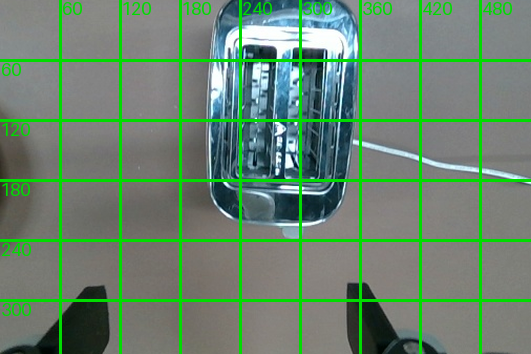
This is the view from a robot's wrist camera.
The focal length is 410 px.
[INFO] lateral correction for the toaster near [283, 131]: right
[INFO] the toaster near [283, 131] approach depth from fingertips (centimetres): 26.8
